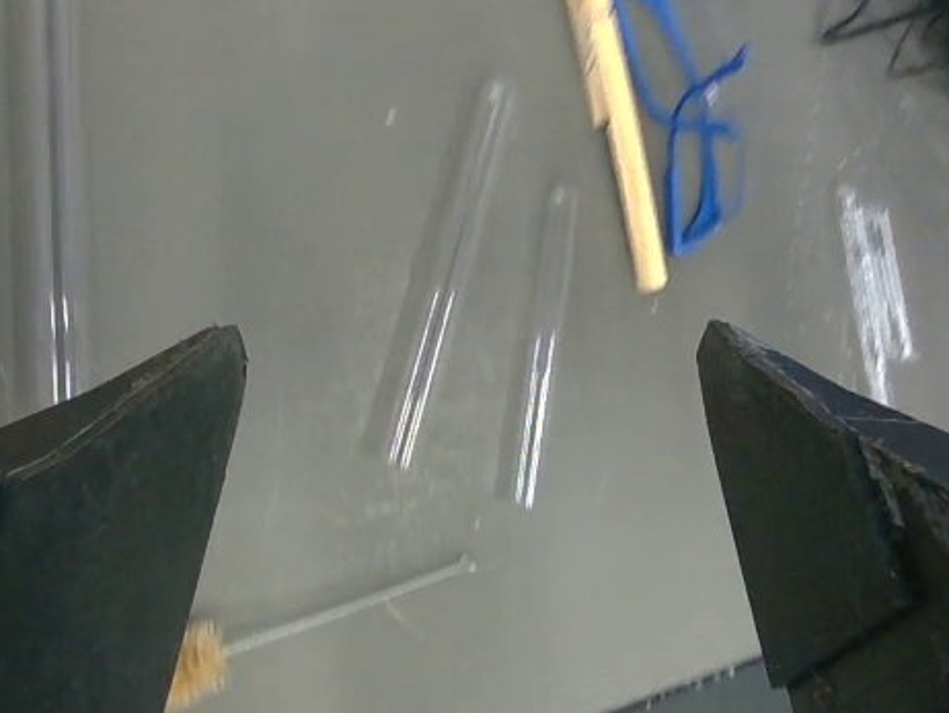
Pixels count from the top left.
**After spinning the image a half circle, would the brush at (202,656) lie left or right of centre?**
right

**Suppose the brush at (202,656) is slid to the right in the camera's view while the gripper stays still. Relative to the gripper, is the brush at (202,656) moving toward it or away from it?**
toward it

